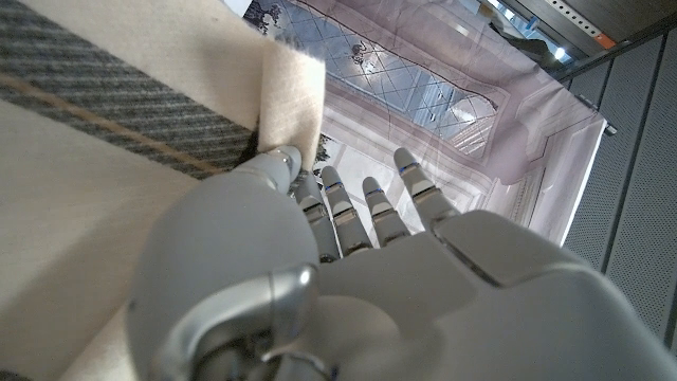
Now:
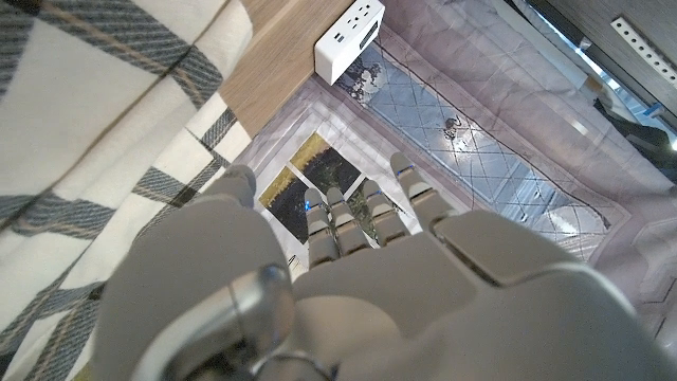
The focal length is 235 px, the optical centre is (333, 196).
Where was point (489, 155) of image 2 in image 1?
[395, 70]
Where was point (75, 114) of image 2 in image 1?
out of view
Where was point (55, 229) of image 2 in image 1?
out of view
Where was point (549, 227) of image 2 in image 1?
[453, 119]
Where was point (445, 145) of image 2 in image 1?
[356, 70]
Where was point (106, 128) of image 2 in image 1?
out of view
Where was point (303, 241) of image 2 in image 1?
hidden
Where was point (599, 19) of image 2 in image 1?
out of view
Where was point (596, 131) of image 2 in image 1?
[474, 31]
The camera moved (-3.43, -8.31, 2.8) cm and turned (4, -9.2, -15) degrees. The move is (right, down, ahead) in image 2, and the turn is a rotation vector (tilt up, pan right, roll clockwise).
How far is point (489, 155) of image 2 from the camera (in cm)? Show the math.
In image 1: (395, 70)
Lens distortion: small, but non-square pixels can throw off triangulation
Depth ~ 44.2 cm
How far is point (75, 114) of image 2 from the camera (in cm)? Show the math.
In image 1: out of view, so can't triangulate
Depth ~ 18.1 cm
